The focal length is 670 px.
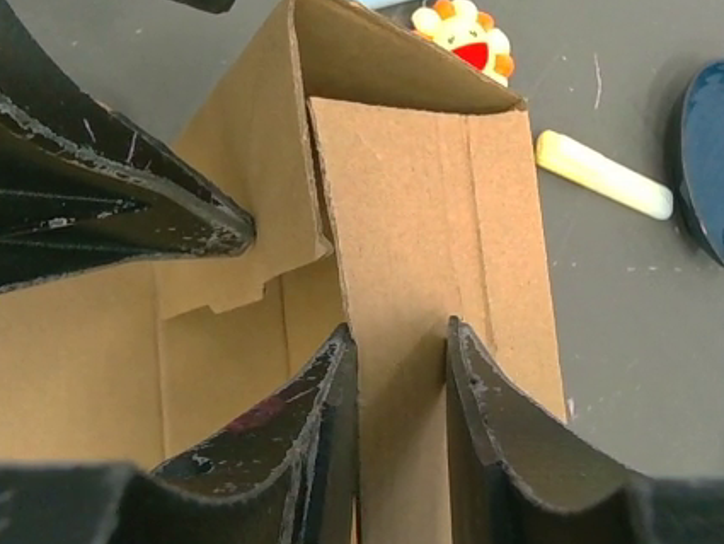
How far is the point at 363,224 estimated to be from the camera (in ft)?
0.478

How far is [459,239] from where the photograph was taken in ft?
0.508

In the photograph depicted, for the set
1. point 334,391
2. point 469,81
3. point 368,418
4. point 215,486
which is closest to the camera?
point 215,486

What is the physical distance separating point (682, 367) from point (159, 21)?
387 millimetres

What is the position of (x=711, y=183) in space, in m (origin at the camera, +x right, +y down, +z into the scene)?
(0.256, -0.065, 0.465)

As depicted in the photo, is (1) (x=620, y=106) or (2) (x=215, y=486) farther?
(1) (x=620, y=106)

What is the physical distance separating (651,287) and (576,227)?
3.02 inches

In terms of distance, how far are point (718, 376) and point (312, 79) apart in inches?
16.52

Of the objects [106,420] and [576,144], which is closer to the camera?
[106,420]

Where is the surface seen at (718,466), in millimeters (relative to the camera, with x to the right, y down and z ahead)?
(249, 136, 450)

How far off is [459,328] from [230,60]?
0.762 feet

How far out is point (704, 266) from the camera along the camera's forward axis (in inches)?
18.51

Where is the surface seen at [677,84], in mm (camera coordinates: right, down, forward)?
(240, -143, 483)

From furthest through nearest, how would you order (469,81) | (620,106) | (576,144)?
(620,106) > (576,144) > (469,81)

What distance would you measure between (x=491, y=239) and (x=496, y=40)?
0.848 feet

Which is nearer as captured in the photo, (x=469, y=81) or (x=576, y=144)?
(x=469, y=81)

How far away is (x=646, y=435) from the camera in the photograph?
0.421 metres

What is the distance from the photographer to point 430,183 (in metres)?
0.155

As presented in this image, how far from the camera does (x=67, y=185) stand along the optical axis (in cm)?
14.0

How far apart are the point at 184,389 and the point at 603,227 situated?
0.928 feet

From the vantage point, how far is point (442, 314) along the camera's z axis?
149mm

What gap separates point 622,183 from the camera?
42.1 cm

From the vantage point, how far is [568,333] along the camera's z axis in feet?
1.312
